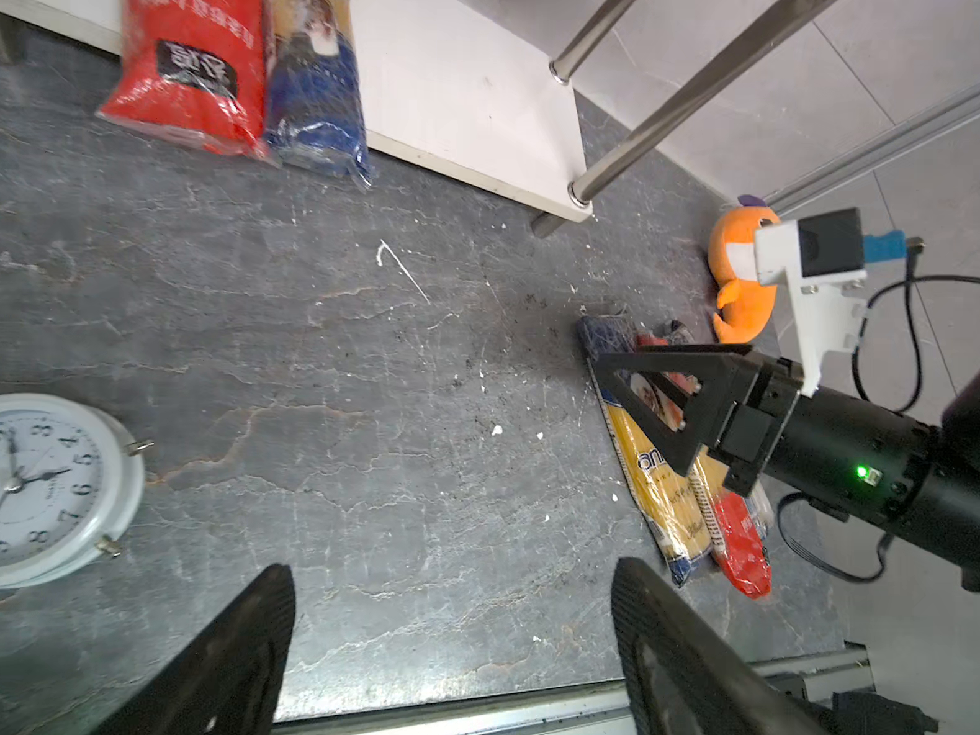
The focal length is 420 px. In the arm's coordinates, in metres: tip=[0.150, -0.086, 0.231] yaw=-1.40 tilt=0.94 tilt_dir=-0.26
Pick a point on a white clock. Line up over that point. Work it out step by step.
White clock: pixel (5, 491)
Where the gripper would land: (283, 548)
Offset right in the image ≈ -0.129 m
Offset up in the image ≈ 0.027 m
Image right, in the arm's axes = (cos(yaw), sin(yaw)) = (cos(-1.40), sin(-1.40)) = (0.170, -0.985)
Image up, in the arm's axes = (-sin(yaw), cos(yaw)) = (0.985, 0.170)
Move = offset right · image right + offset up · image up = -0.129 · (0.170, -0.985) + 0.027 · (0.985, 0.170) = (0.005, 0.132) m
Target = tip + move = (0.150, -0.086) + (0.005, 0.132) = (0.155, 0.046) m
Length of the move = √(0.005² + 0.132²) = 0.132 m
Lined up to begin with (within 0.02 m)? 0.132 ≥ 0.02, so no
